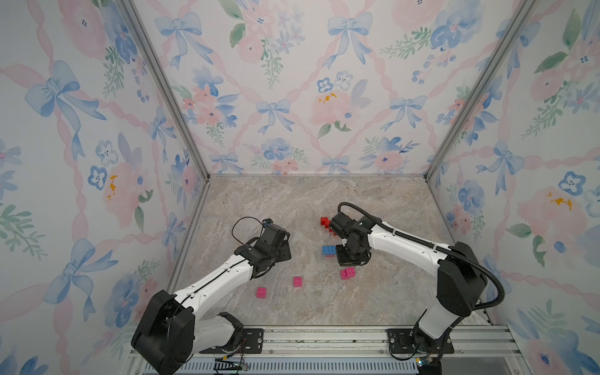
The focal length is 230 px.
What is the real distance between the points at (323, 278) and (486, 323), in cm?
57.2
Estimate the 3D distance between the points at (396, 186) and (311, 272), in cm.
63.0
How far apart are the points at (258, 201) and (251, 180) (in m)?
0.152
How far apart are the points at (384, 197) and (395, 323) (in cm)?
56.3
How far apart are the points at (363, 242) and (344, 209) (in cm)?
48.7
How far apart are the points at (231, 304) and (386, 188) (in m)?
0.877
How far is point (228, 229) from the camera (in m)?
1.026
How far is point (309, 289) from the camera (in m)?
0.864
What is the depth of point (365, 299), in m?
0.845
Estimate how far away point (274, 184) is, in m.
1.200
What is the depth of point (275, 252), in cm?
64.2
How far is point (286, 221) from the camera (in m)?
1.054
